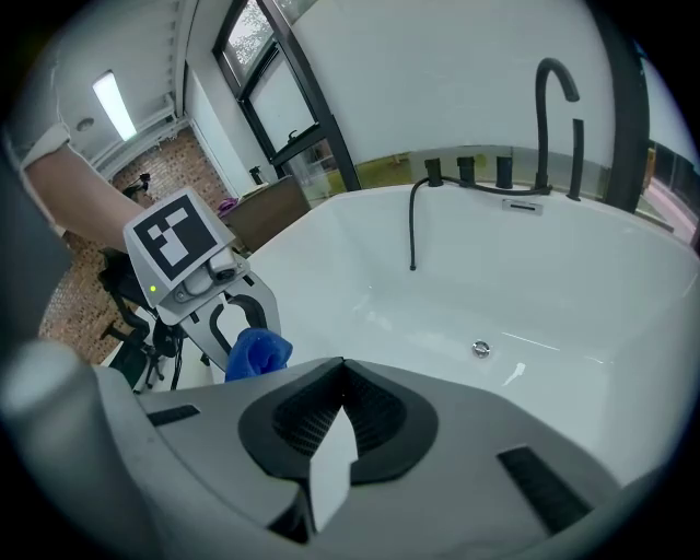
Point 486,225 is less than 8.7 inches from camera, true?
A) Yes
B) No

B)

How far does the camera sit from point 318,135?
A) 39.1 inches
B) 117.8 inches
C) 56.4 inches
D) 81.5 inches

A)

how about point 360,148, is it farther than 20 inches from the camera
A) Yes
B) No

A)

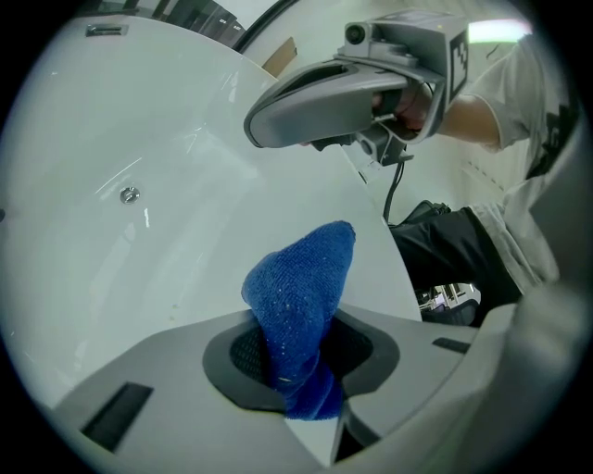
The blue terry cloth located at 301,279 is less than 1 inch from camera, true?
A) Yes
B) No

B)

How far does the camera sit from point 317,343?
A) 6.5 inches
B) 9.9 inches
C) 4.3 inches
D) 2.8 inches

D)

how about point 185,293, is it farther than 30 inches from the camera
A) No
B) Yes

A)

